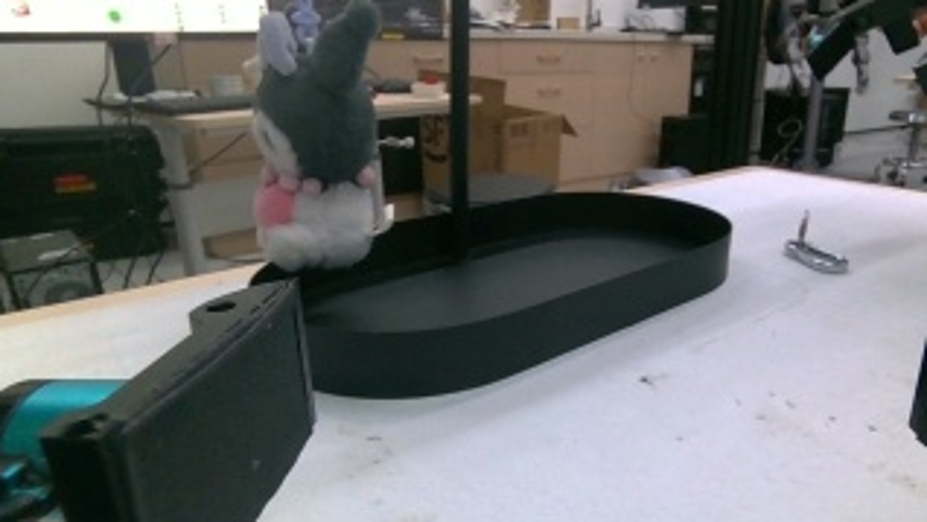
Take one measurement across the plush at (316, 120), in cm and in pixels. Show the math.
True span ≈ 10.6 cm
Opposite edges: (316, 39), (316, 266)
Span in pixels = 266 - 39 = 227 px
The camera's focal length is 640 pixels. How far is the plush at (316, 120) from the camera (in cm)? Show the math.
Depth = focal length * true span / span in pixels = 640 * 10.6 / 227 = 29.9 cm
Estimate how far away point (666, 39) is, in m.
3.38
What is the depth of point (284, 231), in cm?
29.9
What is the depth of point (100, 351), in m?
0.30
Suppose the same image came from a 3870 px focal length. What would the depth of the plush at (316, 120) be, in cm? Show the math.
Depth = focal length * true span / span in pixels = 3870 * 10.6 / 227 = 180.7 cm
